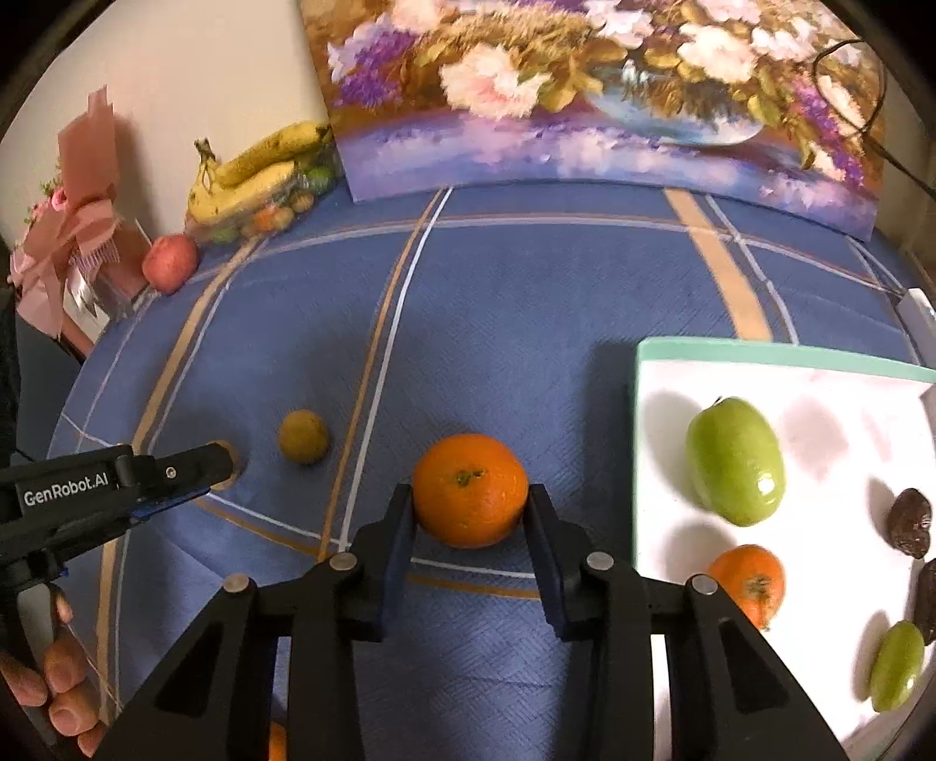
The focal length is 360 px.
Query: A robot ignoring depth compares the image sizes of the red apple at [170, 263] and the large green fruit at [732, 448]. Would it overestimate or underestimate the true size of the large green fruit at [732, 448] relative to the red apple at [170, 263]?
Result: Overestimate
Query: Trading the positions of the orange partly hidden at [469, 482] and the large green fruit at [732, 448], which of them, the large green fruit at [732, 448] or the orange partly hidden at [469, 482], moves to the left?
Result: The large green fruit
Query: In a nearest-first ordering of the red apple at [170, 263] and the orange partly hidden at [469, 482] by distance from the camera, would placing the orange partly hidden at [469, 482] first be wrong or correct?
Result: Correct
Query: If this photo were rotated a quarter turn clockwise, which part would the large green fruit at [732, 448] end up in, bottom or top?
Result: Bottom
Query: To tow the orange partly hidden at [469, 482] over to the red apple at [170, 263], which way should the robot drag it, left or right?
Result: Left
